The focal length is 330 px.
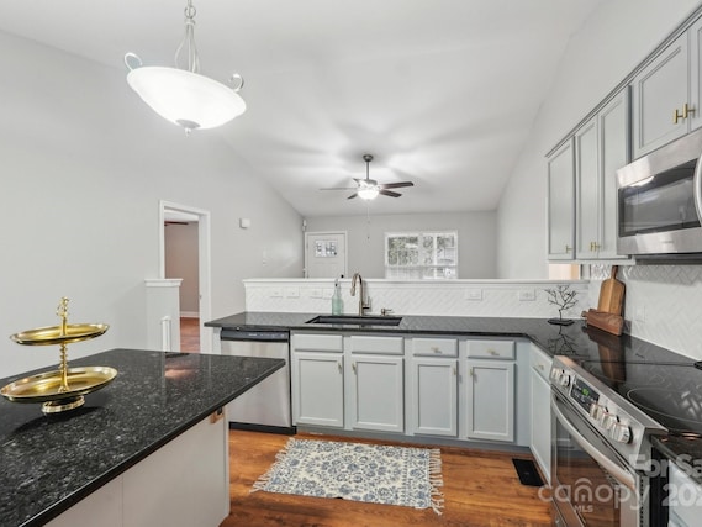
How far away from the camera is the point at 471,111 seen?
352cm

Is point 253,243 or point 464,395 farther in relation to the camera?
point 253,243

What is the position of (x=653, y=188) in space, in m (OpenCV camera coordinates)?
(1.21, -0.30, 1.29)

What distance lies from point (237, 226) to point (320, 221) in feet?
9.13

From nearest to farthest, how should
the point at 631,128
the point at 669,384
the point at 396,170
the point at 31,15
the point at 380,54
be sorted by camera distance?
the point at 669,384 < the point at 631,128 < the point at 31,15 < the point at 380,54 < the point at 396,170

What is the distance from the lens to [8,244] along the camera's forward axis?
88.0 inches

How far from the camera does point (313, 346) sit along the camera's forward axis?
2.61 meters

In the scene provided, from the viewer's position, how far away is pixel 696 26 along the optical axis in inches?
44.3

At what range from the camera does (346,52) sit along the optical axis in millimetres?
2721

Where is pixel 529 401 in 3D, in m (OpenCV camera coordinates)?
(1.21, 0.93, 2.21)

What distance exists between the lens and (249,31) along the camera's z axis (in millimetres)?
2398

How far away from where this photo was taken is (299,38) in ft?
8.23

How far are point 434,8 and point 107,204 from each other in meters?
2.94

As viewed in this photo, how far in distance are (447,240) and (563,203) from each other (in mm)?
4554

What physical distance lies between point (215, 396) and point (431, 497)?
4.90ft

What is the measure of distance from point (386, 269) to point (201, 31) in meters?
5.29

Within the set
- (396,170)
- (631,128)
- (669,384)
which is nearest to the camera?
(669,384)

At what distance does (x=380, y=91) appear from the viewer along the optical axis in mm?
3248

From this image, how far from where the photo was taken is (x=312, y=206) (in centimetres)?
653

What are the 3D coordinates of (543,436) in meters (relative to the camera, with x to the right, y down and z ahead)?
(1.14, 1.03, 1.94)

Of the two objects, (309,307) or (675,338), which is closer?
(675,338)

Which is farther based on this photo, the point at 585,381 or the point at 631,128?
the point at 631,128

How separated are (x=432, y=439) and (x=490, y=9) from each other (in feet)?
9.99
